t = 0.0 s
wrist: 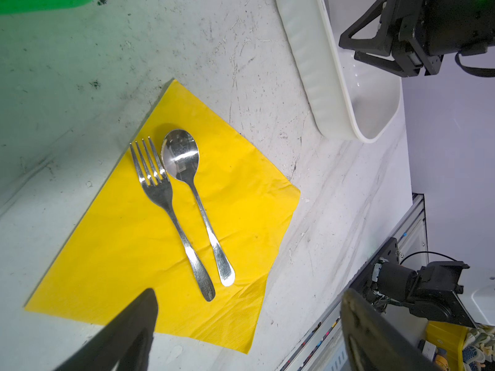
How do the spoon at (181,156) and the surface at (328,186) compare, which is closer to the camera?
spoon at (181,156)

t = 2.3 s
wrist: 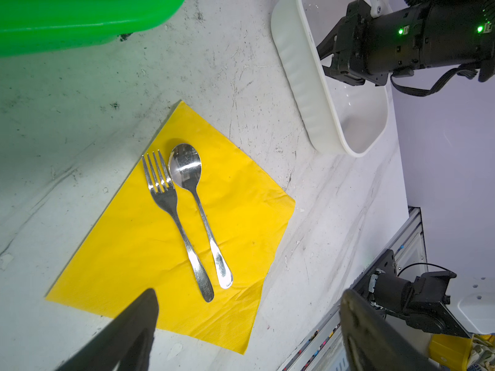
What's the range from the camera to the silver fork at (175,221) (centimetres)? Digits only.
21.8

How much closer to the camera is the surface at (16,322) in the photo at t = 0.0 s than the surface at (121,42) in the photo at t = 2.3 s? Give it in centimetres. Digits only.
5.0

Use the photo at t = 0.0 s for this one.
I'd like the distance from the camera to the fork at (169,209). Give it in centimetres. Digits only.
19.5

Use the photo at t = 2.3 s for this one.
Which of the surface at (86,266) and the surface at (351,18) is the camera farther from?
surface at (351,18)

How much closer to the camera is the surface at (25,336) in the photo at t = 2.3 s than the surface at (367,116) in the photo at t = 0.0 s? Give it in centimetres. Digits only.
18.3

